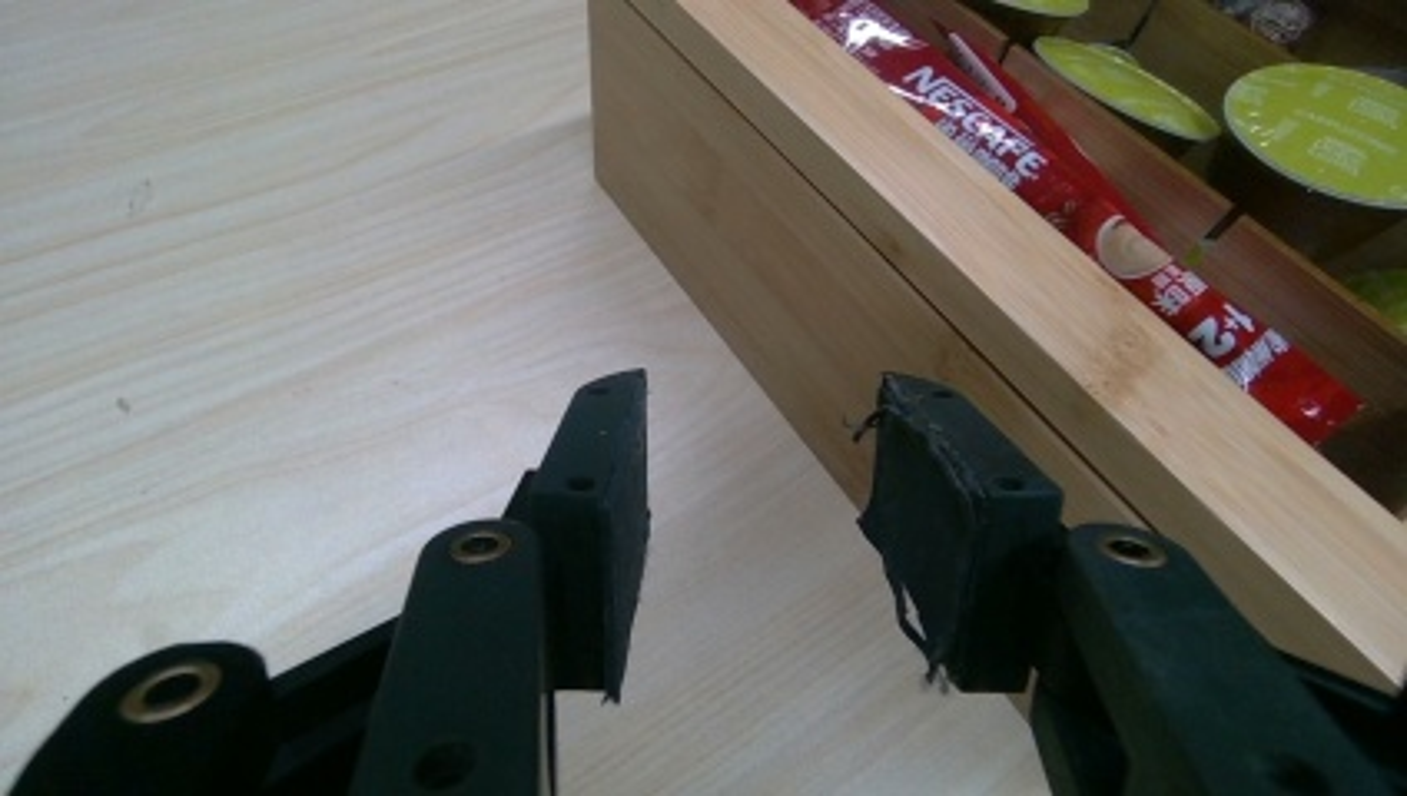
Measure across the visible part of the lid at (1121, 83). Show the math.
Real size ≈ 5.0 cm
Edges: (1045, 37), (1213, 138)
Size in the image = √((1213 - 1045)² + (138 - 37)²) = 196 px
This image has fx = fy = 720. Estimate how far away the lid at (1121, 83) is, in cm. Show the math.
Depth = focal length × real size / size in the image = 720 × 5.0 / 196 = 18.4 cm
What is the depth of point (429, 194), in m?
0.242
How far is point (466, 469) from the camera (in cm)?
19.0
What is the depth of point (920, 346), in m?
0.144
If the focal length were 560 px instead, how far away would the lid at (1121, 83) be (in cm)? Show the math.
Depth = focal length × real size / size in the image = 560 × 5.0 / 196 = 14.3 cm
